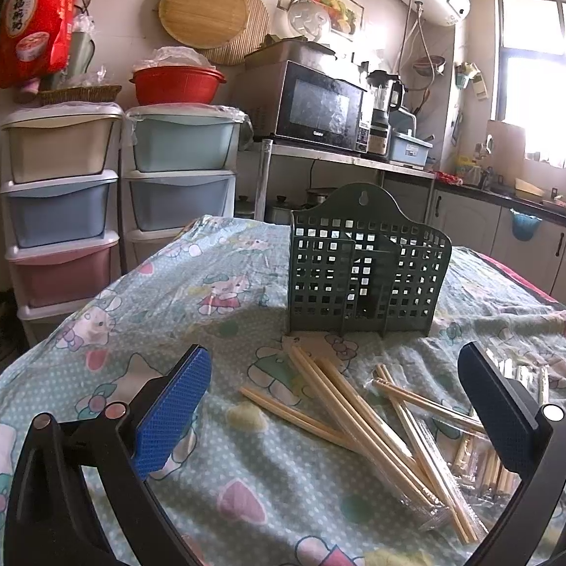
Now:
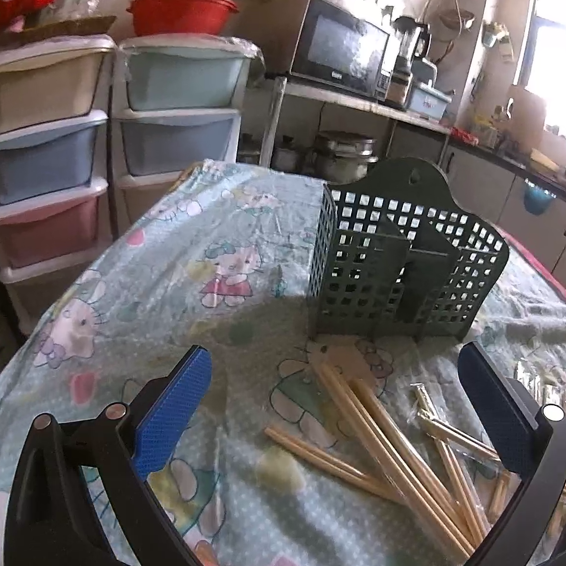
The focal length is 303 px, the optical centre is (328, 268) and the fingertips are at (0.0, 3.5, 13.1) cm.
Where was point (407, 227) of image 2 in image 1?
[364, 241]
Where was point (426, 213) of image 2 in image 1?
[380, 228]
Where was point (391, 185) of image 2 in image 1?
[345, 207]
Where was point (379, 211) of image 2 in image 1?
[337, 230]
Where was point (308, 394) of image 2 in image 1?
[280, 369]
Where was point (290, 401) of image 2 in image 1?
[264, 373]
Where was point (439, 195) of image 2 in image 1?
[388, 212]
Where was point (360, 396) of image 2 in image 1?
[325, 370]
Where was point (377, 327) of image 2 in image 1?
[343, 323]
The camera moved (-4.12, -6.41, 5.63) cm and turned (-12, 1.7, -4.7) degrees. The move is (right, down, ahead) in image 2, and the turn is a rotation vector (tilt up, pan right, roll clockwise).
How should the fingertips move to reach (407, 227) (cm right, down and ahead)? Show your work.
Same point in image 1: (364, 241)
Lens distortion: small
Corrected for the turn = (364, 241) rotated by (12, -1.7, 4.7) degrees = (361, 178)
Parallax in y = 178 - 227 = -49 px
Pixels from centre = 178 - 268 = -90 px
Depth = (focal length * move down - pixels from centre * move ahead) / parallax = (303 * (-6.41) - (-90) * 5.63) / (-49) = (-1942.23 - (-506.7)) / (-49) = -1435.53 / (-49) = 29.3 cm
Right of the camera: about 7.8 cm
Down from the camera: about -4.0 cm
Offset = (right, down, depth) - fingertips = (7.8, -4.0, 29.3) - (0.0, 3.5, 13.1) = (7.8, -7.5, 16.2) cm
Between the fingers? no
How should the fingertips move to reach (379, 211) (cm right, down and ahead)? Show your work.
Same point in image 1: (337, 230)
Lens distortion: small
Corrected for the turn = (337, 230) rotated by (12, -1.7, 4.7) degrees = (334, 163)
Parallax in y = 163 - 211 = -48 px
Pixels from centre = 163 - 268 = -105 px
Depth = (focal length * move down - pixels from centre * move ahead) / parallax = (303 * (-6.41) - (-105) * 5.63) / (-48) = (-1942.23 - (-591.15)) / (-48) = -1351.08 / (-48) = 28.1 cm
Right of the camera = (x - centre x) * depth / focal length = (379 - 328) * 28.1 / 303 = 4.7 cm
Down from the camera = (y - centre y) * depth / focal length = (211 - 268) * 28.1 / 303 = -5.3 cm
Offset = (right, down, depth) - fingertips = (4.7, -5.3, 28.1) - (0.0, 3.5, 13.1) = (4.7, -8.8, 15.0) cm
Between the fingers? no
